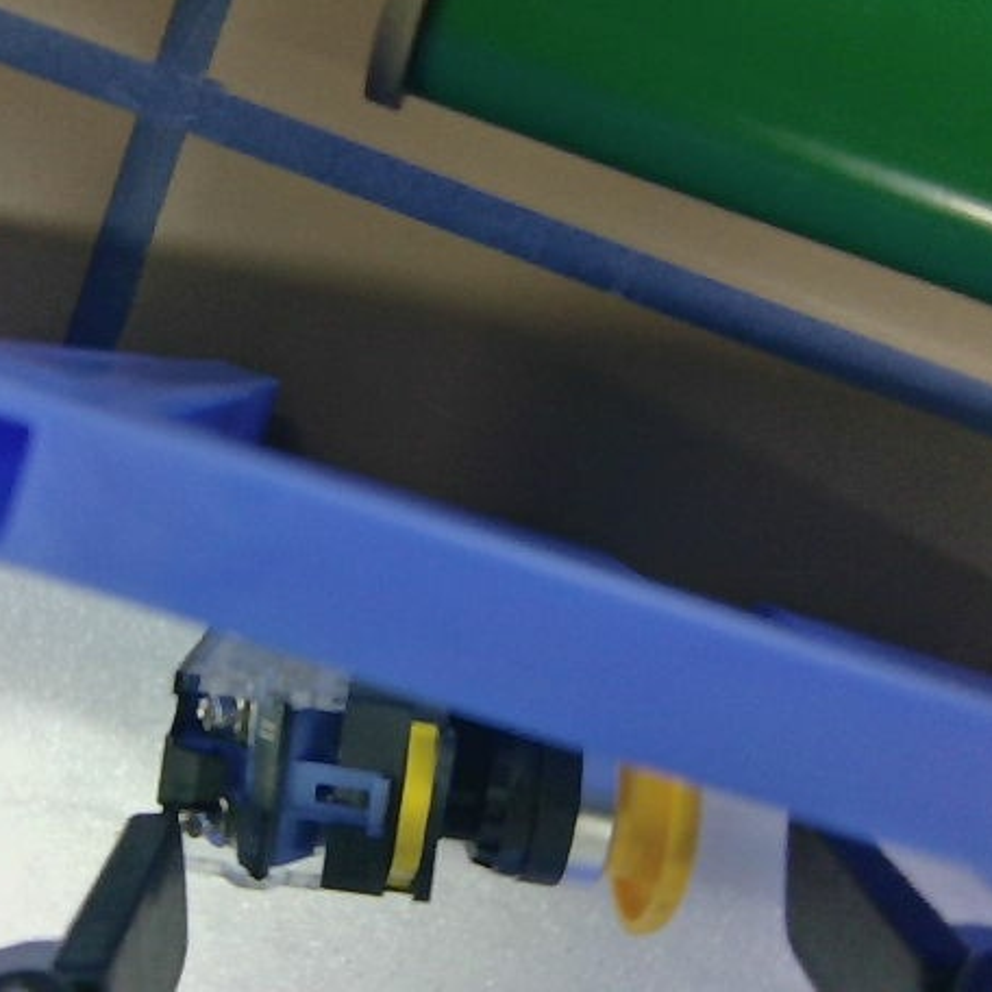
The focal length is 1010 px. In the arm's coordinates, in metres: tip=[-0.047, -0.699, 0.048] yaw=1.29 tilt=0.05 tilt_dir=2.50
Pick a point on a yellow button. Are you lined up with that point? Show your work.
Yellow button: at (394, 786)
Where the gripper would land: (478, 835)
Gap right in the image ≈ -0.013 m
Gap up in the image ≈ 0.013 m
Image right, in the arm's axes = (cos(yaw), sin(yaw)) = (cos(1.29), sin(1.29)) = (0.277, 0.961)
Image up, in the arm's axes = (-sin(yaw), cos(yaw)) = (-0.961, 0.277)
Move = gap right * image right + gap up * image up = -0.013 * (0.277, 0.961) + 0.013 * (-0.961, 0.277) = (-0.016, -0.009) m
Goal = tip + move = (-0.047, -0.699) + (-0.016, -0.009) = (-0.063, -0.708) m
Distance to move = sqrt((-0.016)^2 + (-0.009)^2) = 0.018 m
Lined up (within 0.02 m)? 0.018 < 0.02, so yes
